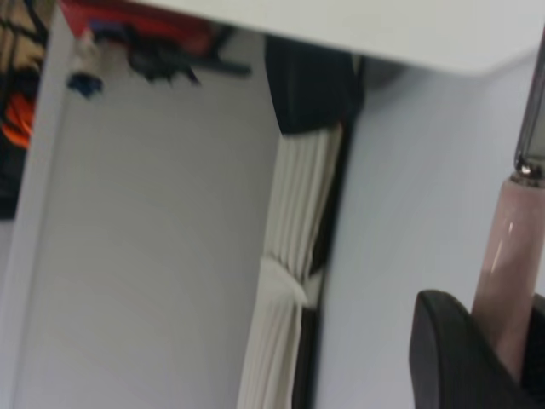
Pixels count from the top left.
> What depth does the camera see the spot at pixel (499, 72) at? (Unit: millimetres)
666 mm, roughly.
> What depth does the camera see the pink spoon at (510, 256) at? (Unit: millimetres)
108 mm, roughly.
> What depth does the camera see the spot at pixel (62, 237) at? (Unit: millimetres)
1383 mm, roughly.
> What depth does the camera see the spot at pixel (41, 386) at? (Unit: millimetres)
1353 mm, roughly.
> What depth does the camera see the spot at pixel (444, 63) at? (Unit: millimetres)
660 mm, roughly.
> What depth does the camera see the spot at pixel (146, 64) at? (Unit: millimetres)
1329 mm, roughly.
